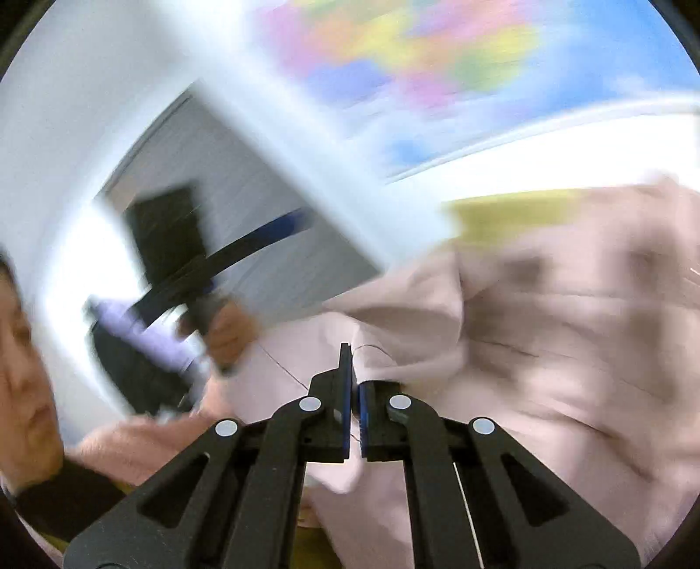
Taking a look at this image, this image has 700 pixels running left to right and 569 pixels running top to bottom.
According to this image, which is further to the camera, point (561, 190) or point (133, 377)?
point (133, 377)

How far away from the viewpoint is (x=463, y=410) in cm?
25.2

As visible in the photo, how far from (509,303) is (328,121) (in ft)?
2.253

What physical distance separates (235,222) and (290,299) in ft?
1.859

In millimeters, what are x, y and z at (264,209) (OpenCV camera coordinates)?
(-500, -418, 1449)

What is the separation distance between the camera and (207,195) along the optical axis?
1385mm

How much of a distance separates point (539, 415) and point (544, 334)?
3.46 inches

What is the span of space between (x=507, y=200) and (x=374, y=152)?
0.386m

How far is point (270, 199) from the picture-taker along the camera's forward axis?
1.438 meters

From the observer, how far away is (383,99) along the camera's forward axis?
451 millimetres

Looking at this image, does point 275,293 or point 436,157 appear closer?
point 436,157

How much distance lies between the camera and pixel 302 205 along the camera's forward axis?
1.469 metres

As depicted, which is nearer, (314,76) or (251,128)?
(314,76)

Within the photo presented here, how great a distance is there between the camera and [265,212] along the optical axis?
1.453m

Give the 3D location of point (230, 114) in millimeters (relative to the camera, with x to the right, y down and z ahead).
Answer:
(-726, -1006, 1270)

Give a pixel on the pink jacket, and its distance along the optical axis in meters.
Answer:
(546, 328), 0.236 meters

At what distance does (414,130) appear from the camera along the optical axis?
469 mm

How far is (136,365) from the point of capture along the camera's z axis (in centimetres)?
113.6

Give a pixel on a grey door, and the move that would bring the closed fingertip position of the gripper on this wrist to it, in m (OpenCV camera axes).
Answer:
(245,210), offset (-0.617, -0.456, 1.313)
